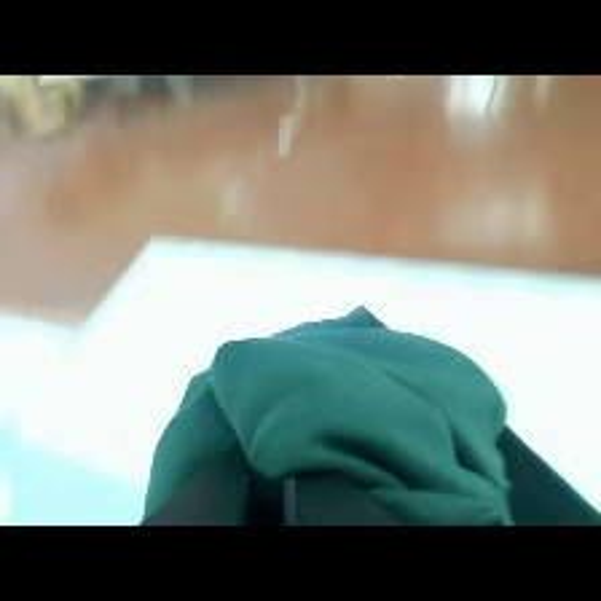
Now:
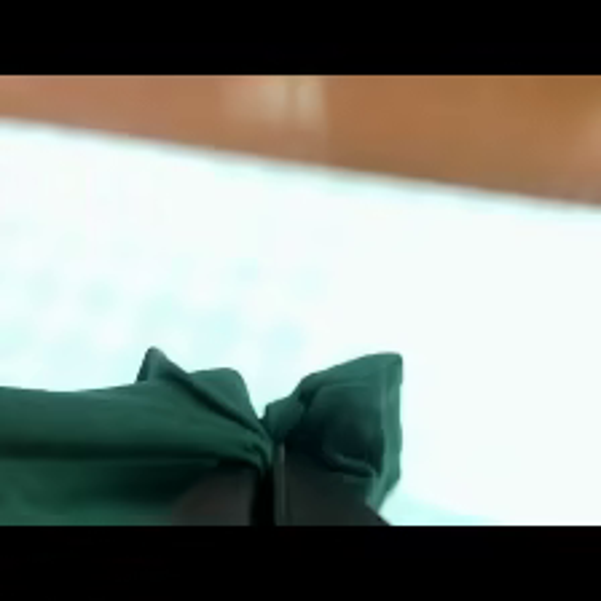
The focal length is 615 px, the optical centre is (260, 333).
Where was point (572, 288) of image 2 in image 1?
out of view
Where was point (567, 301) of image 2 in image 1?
out of view
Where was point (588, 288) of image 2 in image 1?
out of view
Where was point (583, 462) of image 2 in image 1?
out of view
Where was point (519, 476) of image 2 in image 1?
out of view
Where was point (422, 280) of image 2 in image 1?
out of view
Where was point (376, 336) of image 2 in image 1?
out of view
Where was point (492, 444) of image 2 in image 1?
out of view
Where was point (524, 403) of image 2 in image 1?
out of view
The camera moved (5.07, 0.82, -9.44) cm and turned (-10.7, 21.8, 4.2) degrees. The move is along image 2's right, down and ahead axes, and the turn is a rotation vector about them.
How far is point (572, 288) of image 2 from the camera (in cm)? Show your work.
In image 1: out of view, so can't triangulate
Depth by eye ≈ 64.4 cm
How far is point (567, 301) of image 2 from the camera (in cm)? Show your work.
In image 1: out of view, so can't triangulate
Depth by eye ≈ 63.9 cm
